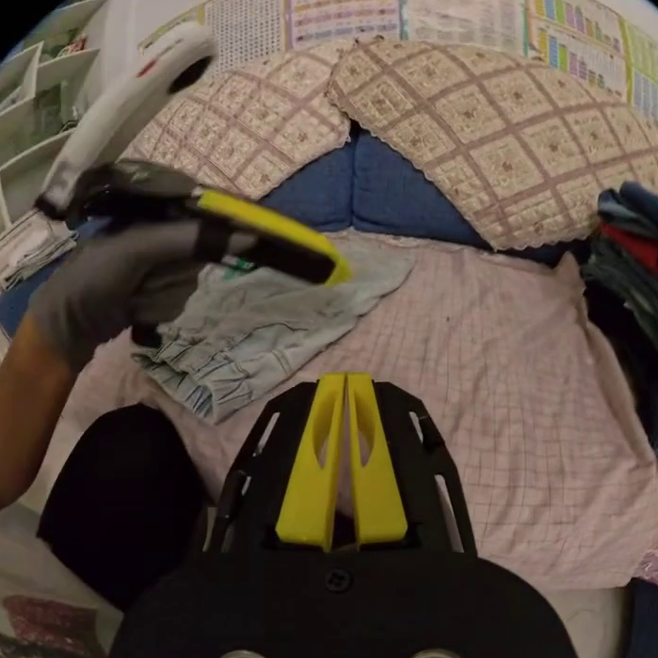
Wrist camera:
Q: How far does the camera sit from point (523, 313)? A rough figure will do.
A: Approximately 40 cm.
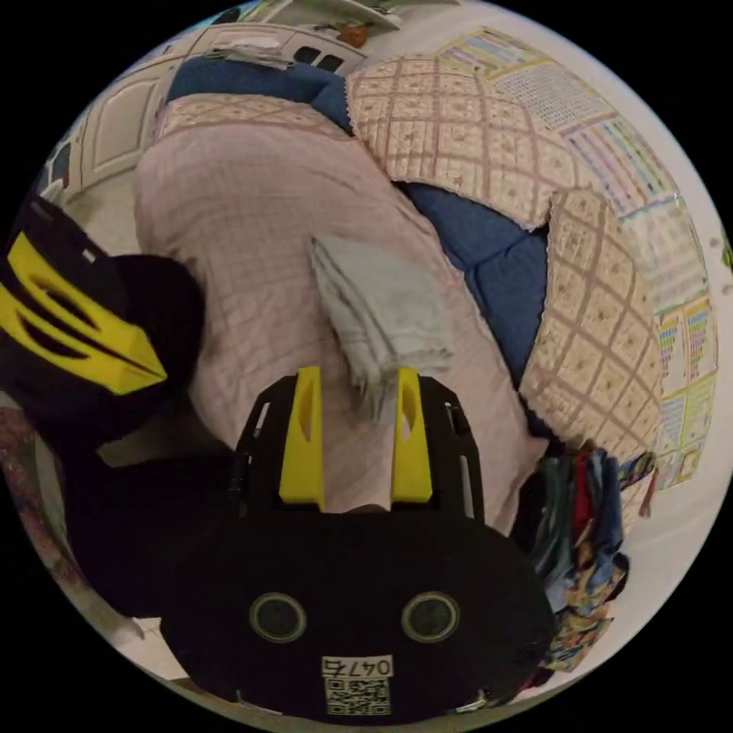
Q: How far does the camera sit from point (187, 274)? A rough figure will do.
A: Approximately 16 cm.
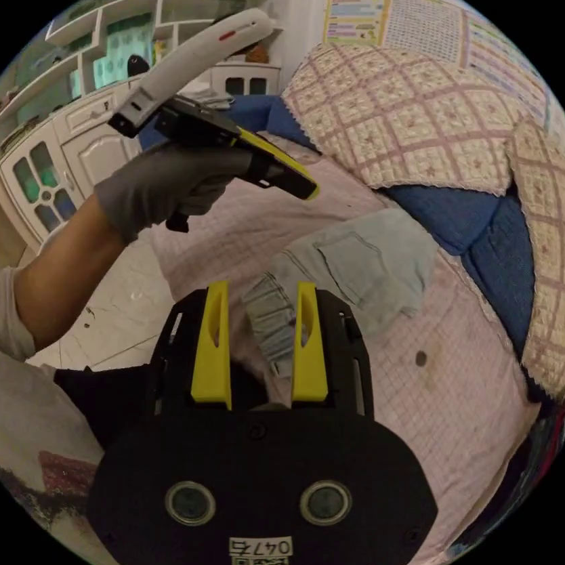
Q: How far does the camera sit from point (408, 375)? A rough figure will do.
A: Approximately 22 cm.
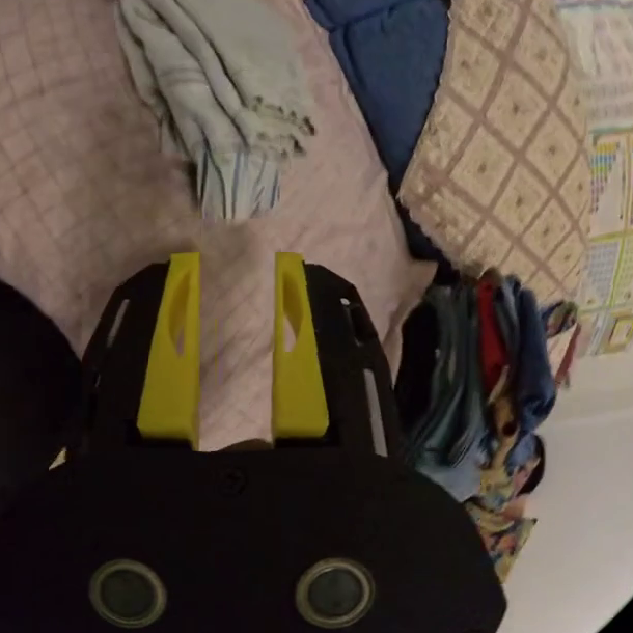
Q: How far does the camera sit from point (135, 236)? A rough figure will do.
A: Approximately 16 cm.
